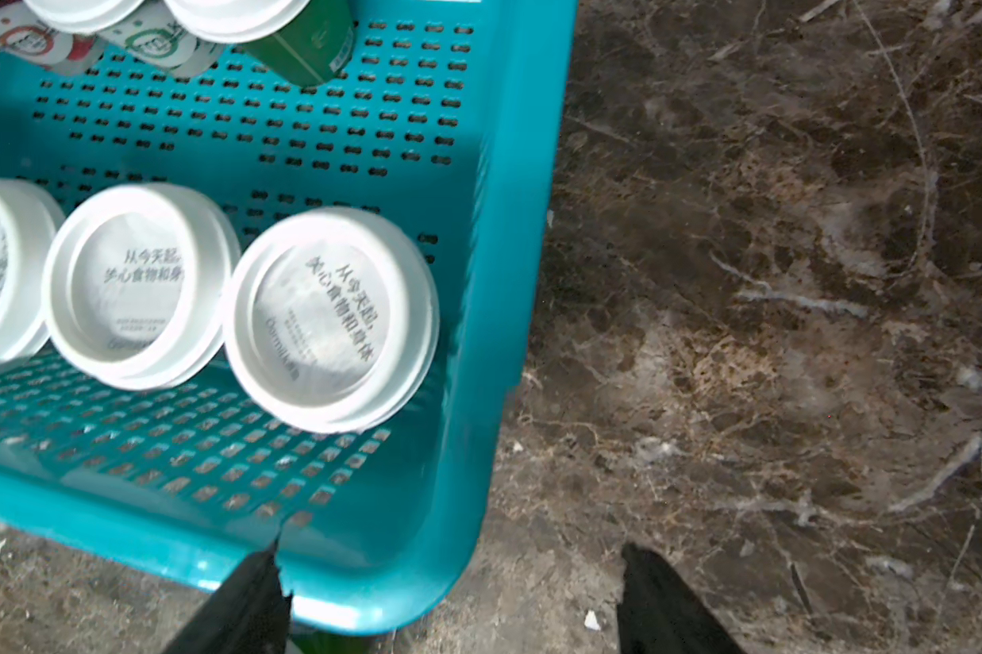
Determine the axial distance between the fingertips and the turquoise basket at (168, 482). (in metres) A rough figure will do. Digits only. -> 0.06
Are the gripper and the turquoise basket at (168, 482) aligned to within 0.05 meters? -> No.
